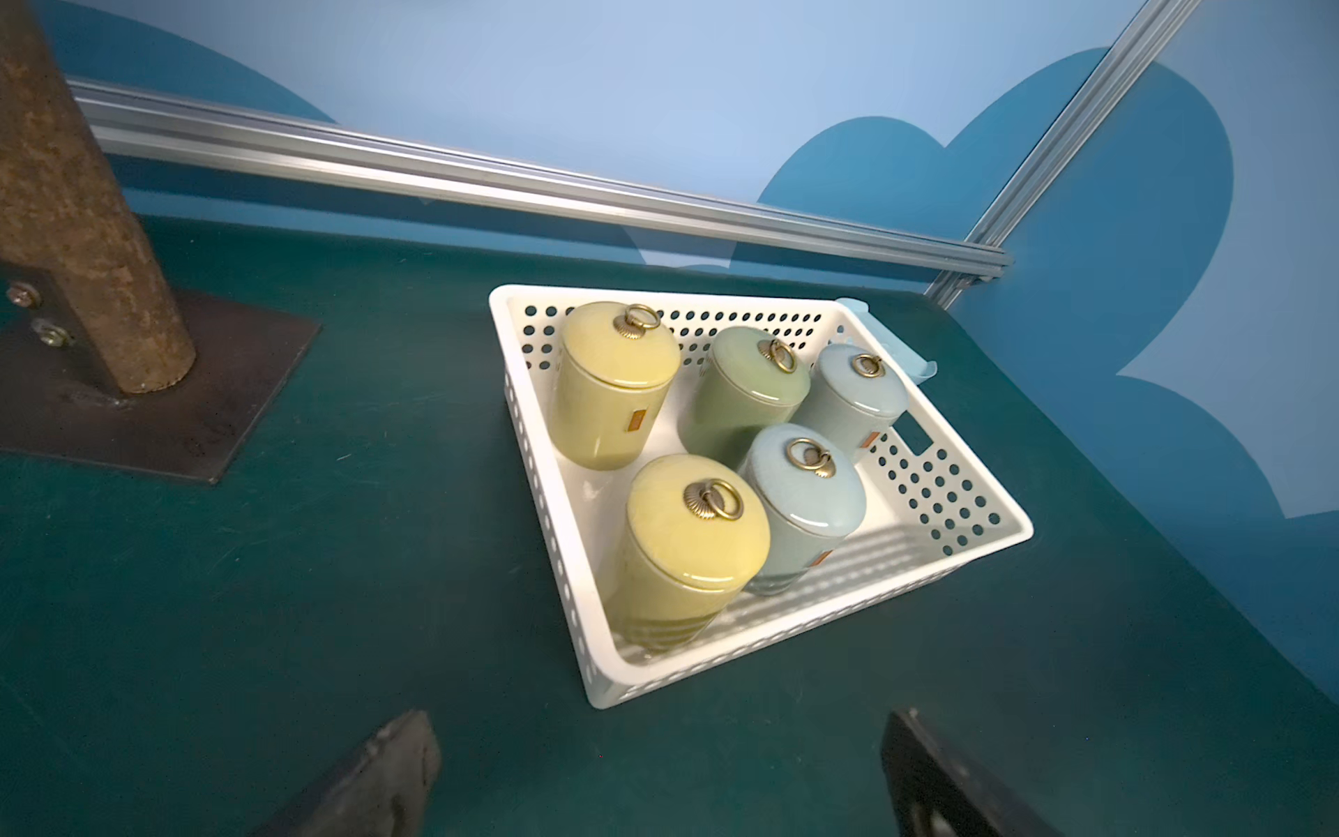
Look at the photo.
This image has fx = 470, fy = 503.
A crop window starts centred on the image; to move it farther from the white basket at [899, 553], should it slide right or left? Answer in JSON.
Answer: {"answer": "left"}
Should someone behind the camera, looking the same way, grab the white basket at [899, 553] with their left or right hand if they want to reach across their body? Answer in JSON.
Answer: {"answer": "left"}
